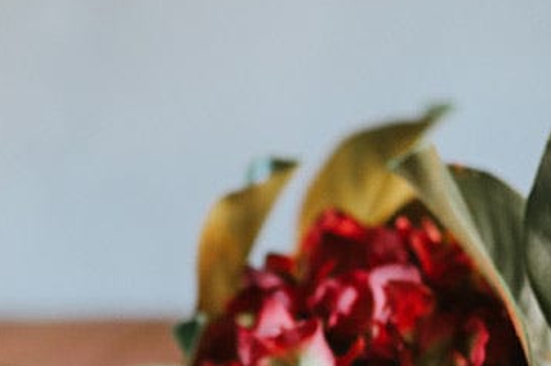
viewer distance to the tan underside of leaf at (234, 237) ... 117.7 cm
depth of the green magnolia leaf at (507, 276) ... 107.8 cm
